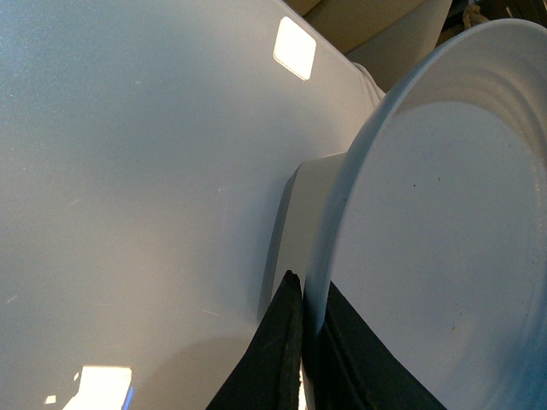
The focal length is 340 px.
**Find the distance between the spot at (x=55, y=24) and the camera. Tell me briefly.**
31.8 cm.

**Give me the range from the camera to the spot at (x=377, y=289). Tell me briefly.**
12.7 cm.

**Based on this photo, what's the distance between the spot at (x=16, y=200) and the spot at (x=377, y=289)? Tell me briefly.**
Around 30.3 cm.

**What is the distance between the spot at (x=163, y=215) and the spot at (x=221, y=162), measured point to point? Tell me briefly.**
approx 9.5 cm

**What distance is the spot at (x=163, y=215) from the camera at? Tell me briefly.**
35.5 cm from the camera.

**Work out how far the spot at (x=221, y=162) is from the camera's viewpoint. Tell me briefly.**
40.3 cm, roughly.

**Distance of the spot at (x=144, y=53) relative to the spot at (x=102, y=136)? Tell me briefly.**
approx 10.7 cm

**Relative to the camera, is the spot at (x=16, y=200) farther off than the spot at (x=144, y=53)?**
No

